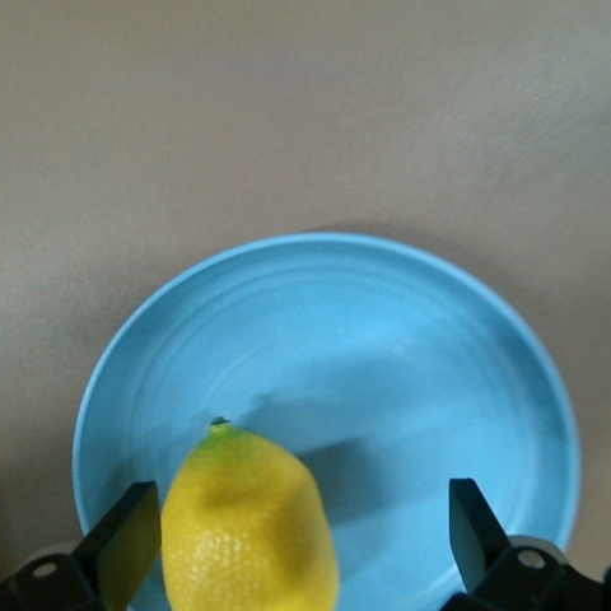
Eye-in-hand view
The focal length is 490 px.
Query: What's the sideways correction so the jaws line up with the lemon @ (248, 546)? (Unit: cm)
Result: Approximately 1.7 cm to the left.
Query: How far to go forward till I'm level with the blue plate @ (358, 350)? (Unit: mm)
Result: 37 mm.
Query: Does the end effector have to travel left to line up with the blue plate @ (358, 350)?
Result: no
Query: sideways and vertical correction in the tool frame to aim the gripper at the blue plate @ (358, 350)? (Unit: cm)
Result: It's 1.9 cm to the right and 3.9 cm up in the gripper's frame.
